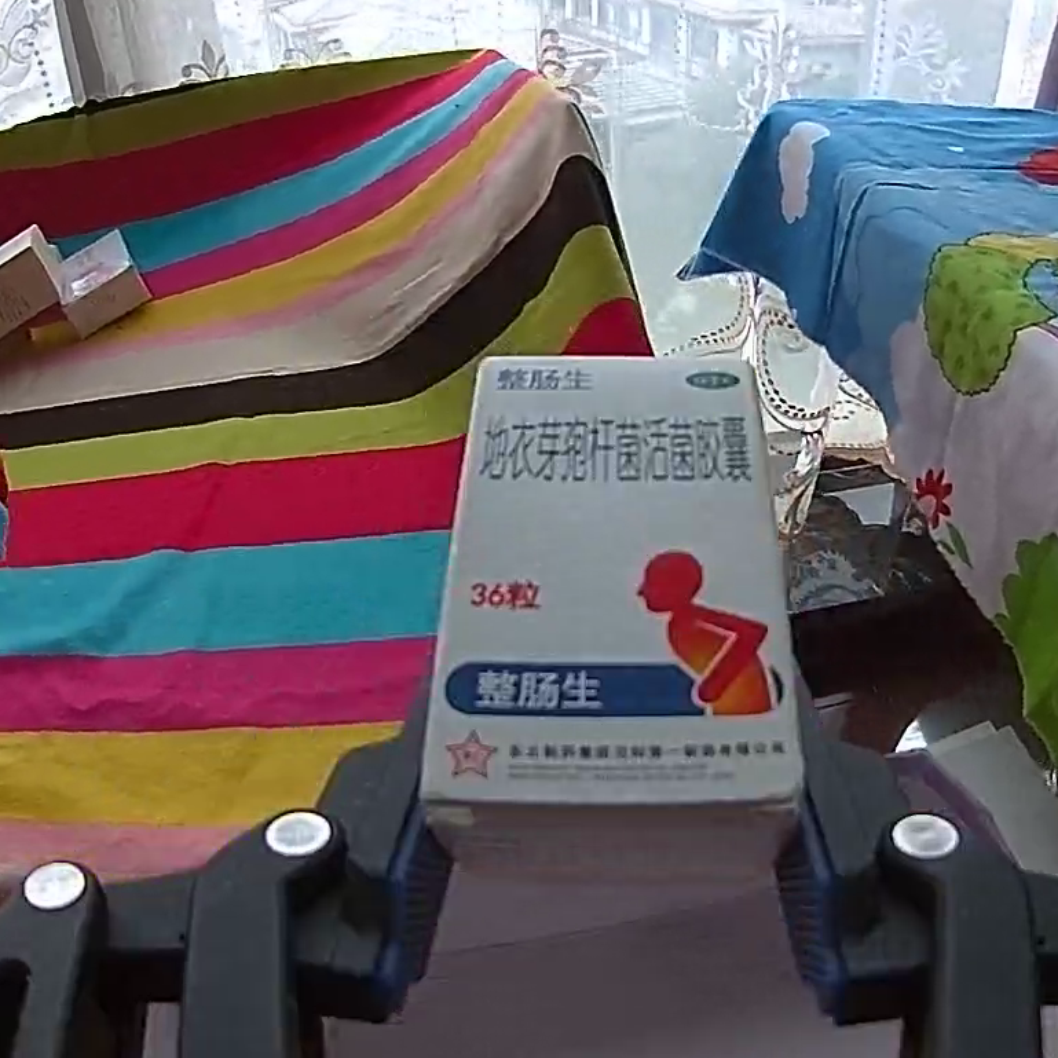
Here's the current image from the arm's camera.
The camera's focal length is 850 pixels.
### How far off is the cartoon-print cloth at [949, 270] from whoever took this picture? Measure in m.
Around 0.399 meters.

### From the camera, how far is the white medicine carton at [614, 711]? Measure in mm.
That's 85 millimeters.

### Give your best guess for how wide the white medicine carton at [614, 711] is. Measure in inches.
I'd estimate 1.5 inches.

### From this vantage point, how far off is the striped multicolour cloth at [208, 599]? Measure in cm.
I'd estimate 35.4 centimeters.

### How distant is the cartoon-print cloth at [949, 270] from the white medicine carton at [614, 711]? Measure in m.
~0.376 meters

